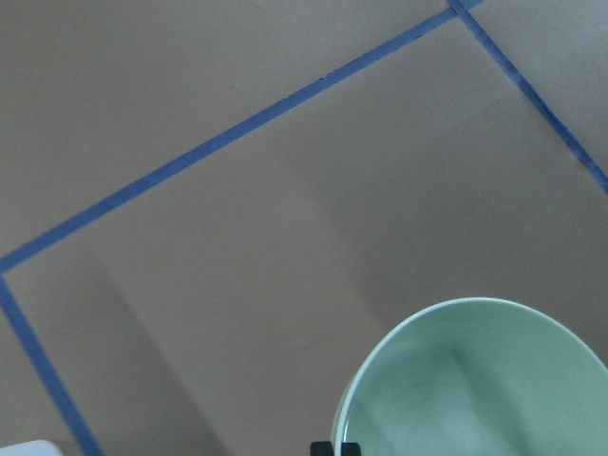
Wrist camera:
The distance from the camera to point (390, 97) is 33.8cm.
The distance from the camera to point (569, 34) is 36.6cm.
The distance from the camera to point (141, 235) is 29.8cm.
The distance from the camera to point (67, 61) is 32.3cm.
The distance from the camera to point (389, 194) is 32.0cm.
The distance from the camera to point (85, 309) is 28.3cm.
